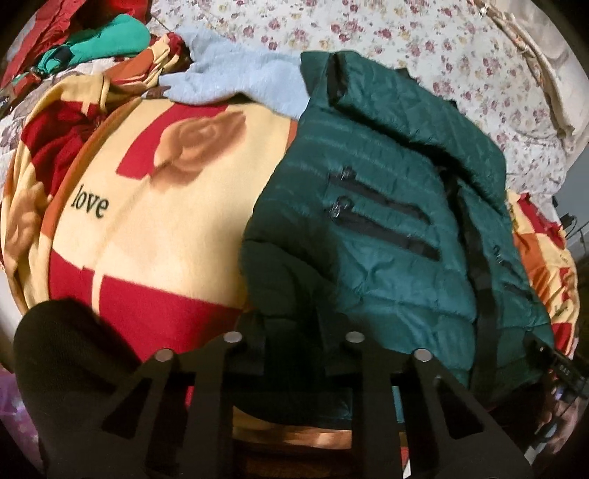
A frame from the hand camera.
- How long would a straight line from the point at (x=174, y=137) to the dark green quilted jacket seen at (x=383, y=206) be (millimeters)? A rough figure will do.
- Around 224 mm.
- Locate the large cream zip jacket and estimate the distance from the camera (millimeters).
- Large cream zip jacket not found.
